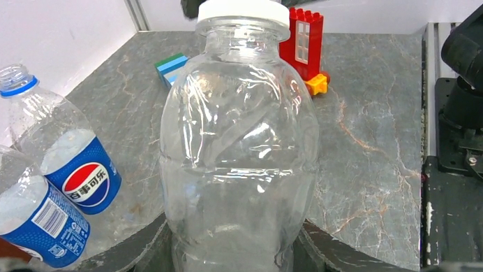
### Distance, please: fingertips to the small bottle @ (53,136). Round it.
9 inches, roughly.

